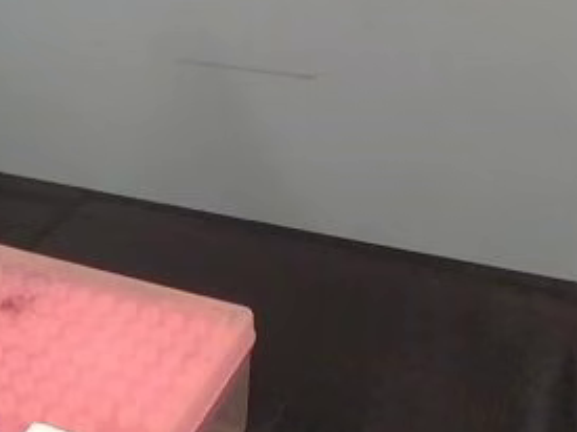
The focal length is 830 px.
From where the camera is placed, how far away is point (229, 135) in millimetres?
740

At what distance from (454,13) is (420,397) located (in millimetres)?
382

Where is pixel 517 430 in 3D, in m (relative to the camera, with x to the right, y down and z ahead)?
(0.088, 0.082, 0.312)

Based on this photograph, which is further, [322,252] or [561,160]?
[561,160]

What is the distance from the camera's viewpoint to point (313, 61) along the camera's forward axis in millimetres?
680

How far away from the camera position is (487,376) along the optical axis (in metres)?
0.34

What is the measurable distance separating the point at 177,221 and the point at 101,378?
0.614 ft

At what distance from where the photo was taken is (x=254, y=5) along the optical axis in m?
0.67

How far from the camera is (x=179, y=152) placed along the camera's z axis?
766mm

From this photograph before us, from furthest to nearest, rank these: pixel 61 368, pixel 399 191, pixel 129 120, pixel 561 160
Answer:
pixel 129 120 > pixel 399 191 > pixel 561 160 > pixel 61 368

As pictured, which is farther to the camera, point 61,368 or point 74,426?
point 61,368

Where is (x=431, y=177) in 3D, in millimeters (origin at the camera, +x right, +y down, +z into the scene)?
(122, -33, 697)

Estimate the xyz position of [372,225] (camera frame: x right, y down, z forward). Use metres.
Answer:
(0.076, 0.008, 0.739)

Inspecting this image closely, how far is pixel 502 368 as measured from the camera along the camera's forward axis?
0.34 meters

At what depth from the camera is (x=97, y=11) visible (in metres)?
0.72

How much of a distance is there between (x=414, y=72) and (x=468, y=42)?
50mm

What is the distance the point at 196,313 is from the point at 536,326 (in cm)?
16.8

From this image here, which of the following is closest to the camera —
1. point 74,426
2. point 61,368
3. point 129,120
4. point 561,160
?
point 74,426

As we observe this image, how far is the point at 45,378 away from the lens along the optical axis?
25.2 centimetres

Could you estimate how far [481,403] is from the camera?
0.32m

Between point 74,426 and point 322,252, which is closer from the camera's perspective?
point 74,426

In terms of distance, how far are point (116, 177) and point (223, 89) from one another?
156mm

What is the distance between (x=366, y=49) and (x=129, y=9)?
20.8 cm
